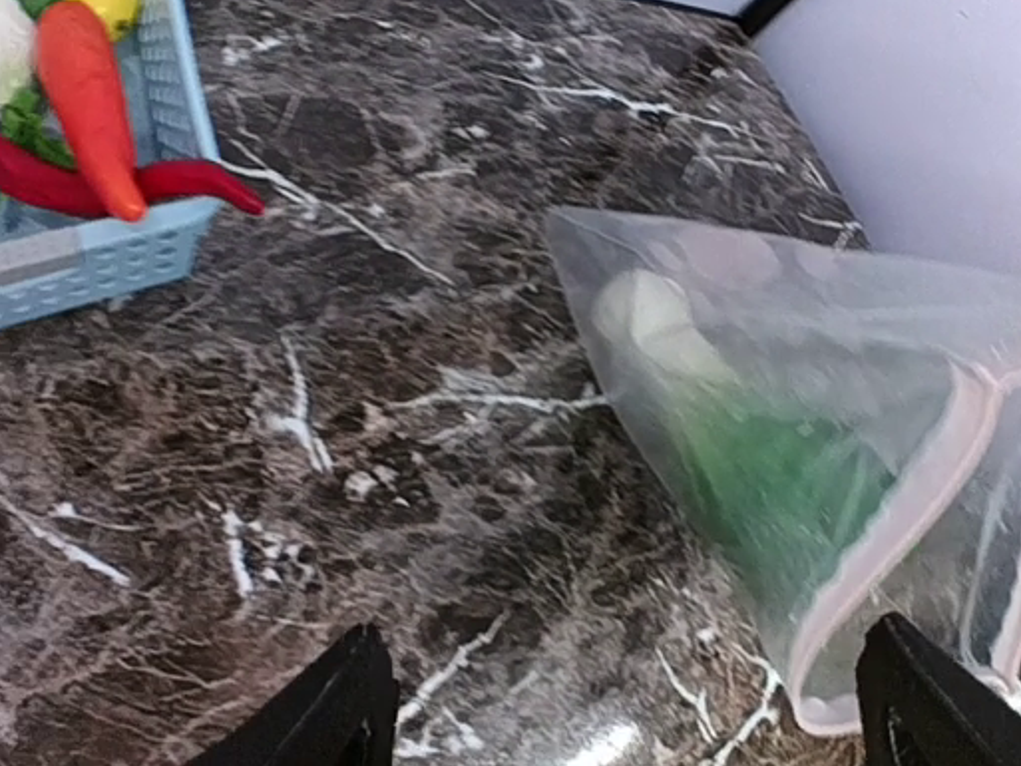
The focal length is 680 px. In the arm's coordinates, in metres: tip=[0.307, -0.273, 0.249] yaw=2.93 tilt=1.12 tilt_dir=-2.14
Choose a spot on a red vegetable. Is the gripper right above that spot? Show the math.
Red vegetable: pixel (80, 76)
Going straight down, the gripper lands at: (315, 664)
Error right in the picture ≈ -0.174 m
Error up in the picture ≈ 0.197 m
Picture right, in the arm's axes = (cos(yaw), sin(yaw)) = (cos(2.93), sin(2.93)) = (-0.978, 0.210)
Picture up, in the arm's axes = (-sin(yaw), cos(yaw)) = (-0.210, -0.978)
Move = error right × picture right + error up × picture up = -0.174 × (-0.978, 0.210) + 0.197 × (-0.210, -0.978) = (0.129, -0.229) m
New position = tip + move = (0.307, -0.273) + (0.129, -0.229) = (0.436, -0.502) m
Distance to move = √(0.129² + (-0.229)²) = 0.263 m
Lined up (within 0.02 m)? 0.263 ≥ 0.02, so no
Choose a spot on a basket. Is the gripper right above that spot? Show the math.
Basket: pixel (58, 265)
Going straight down, the gripper lands at: (315, 664)
Error right in the picture ≈ -0.145 m
Error up in the picture ≈ 0.117 m
Picture right, in the arm's axes = (cos(yaw), sin(yaw)) = (cos(2.93), sin(2.93)) = (-0.978, 0.210)
Picture up, in the arm's axes = (-sin(yaw), cos(yaw)) = (-0.210, -0.978)
Move = error right × picture right + error up × picture up = -0.145 × (-0.978, 0.210) + 0.117 × (-0.210, -0.978) = (0.117, -0.145) m
New position = tip + move = (0.307, -0.273) + (0.117, -0.145) = (0.424, -0.418) m
Distance to move = √(0.117² + (-0.145)²) = 0.186 m
Lined up (within 0.02 m)? 0.186 ≥ 0.02, so no
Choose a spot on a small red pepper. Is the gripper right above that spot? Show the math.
Small red pepper: pixel (26, 178)
Going straight down, the gripper lands at: (315, 664)
Error right in the picture ≈ -0.187 m
Error up in the picture ≈ 0.163 m
Picture right, in the arm's axes = (cos(yaw), sin(yaw)) = (cos(2.93), sin(2.93)) = (-0.978, 0.210)
Picture up, in the arm's axes = (-sin(yaw), cos(yaw)) = (-0.210, -0.978)
Move = error right × picture right + error up × picture up = -0.187 × (-0.978, 0.210) + 0.163 × (-0.210, -0.978) = (0.149, -0.199) m
New position = tip + move = (0.307, -0.273) + (0.149, -0.199) = (0.456, -0.472) m
Distance to move = √(0.149² + (-0.199)²) = 0.249 m
Lined up (within 0.02 m)? 0.249 ≥ 0.02, so no
